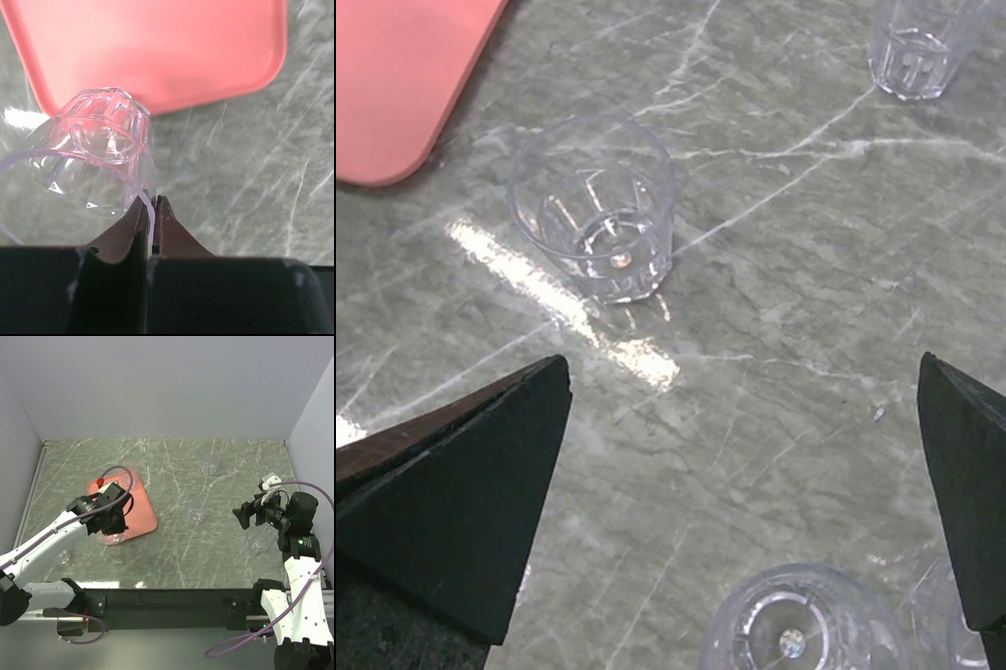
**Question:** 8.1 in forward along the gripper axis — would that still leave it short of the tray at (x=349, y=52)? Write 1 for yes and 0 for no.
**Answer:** 1

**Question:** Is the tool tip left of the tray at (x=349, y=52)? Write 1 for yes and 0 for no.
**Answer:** 0

